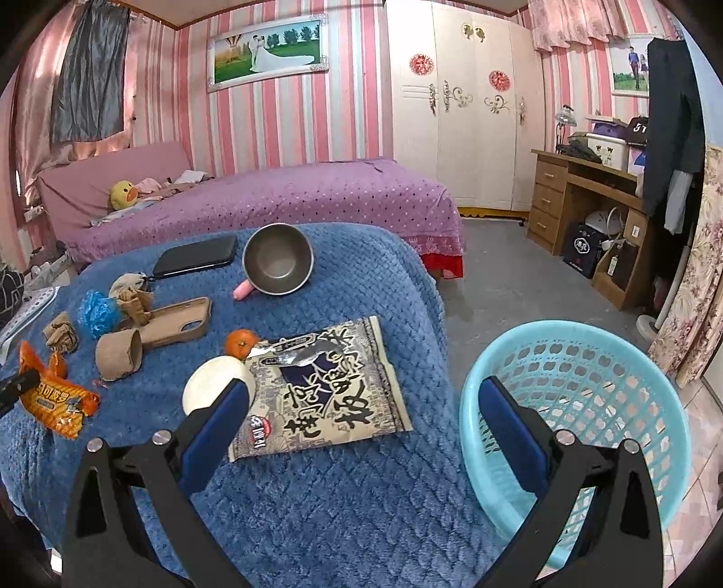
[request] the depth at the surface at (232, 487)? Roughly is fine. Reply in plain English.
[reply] The estimated depth of the surface at (232, 487) from the camera is 13 cm.
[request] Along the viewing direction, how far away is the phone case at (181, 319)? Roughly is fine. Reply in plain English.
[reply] In camera coordinates, the phone case at (181, 319) has a depth of 27 cm.
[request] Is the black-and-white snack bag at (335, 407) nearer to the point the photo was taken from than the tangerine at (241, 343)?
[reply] Yes
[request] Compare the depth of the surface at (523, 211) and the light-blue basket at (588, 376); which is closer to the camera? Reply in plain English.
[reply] Looking at the surface at (523, 211) and the light-blue basket at (588, 376), what sits nearer the lens is the light-blue basket at (588, 376).
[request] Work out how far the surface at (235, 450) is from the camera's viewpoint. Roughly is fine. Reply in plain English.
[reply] The surface at (235, 450) sits 14 cm from the camera.
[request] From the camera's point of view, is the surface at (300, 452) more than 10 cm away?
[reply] Yes
